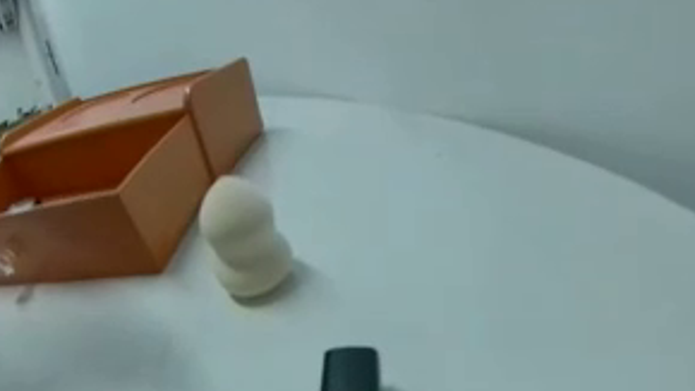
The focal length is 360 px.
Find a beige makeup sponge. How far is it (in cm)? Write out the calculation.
Location: (243, 238)
Endpoints: (217, 181), (267, 293)
Size in pixels = √((267 - 217)² + (293 - 181)²) = 123 px
Physical size ≈ 5.7 cm
Depth = focal length × physical size / size in pixels = 360 × 5.7 / 123 = 16.7 cm
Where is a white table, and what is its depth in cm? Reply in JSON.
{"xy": [617, 344], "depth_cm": 13.1}
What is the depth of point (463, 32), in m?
0.305
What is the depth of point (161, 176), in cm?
20.8
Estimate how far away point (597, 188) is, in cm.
22.8
